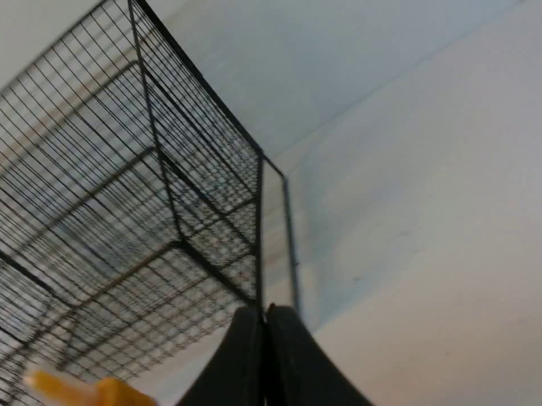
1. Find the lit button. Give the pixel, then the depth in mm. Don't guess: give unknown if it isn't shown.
unknown
